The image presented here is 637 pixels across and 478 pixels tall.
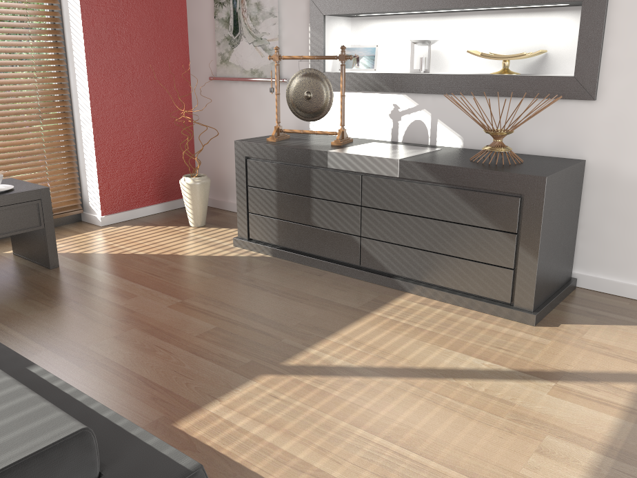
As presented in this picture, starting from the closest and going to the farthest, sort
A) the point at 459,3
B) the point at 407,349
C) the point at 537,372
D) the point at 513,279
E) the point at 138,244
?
1. the point at 537,372
2. the point at 407,349
3. the point at 513,279
4. the point at 459,3
5. the point at 138,244

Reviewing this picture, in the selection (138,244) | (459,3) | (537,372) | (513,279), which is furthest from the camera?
(138,244)

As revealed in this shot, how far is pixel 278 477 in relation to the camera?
159 centimetres

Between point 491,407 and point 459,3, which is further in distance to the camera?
point 459,3

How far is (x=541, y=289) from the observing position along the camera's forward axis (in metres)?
2.53

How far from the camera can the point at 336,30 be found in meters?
3.56

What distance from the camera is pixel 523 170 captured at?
245 cm

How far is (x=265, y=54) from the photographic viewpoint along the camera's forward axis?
378 centimetres

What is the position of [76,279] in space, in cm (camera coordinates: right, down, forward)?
(-119, 20, 299)

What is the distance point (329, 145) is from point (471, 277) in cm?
102

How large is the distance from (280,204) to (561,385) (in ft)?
5.56

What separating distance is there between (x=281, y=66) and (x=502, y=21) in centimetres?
132

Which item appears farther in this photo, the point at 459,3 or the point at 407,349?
the point at 459,3

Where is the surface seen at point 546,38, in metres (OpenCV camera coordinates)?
(1.11, -0.98, 2.98)

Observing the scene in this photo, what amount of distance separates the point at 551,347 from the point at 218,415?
1.26 meters

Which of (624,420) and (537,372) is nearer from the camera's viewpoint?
(624,420)

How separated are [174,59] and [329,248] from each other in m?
1.95

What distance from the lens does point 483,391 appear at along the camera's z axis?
2.00 metres

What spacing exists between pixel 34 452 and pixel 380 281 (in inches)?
75.9

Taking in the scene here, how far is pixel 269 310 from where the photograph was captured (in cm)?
263

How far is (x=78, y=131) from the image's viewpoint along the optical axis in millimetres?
3862

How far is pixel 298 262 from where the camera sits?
3221mm

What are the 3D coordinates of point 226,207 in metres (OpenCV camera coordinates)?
(-0.65, -0.22, 4.32)
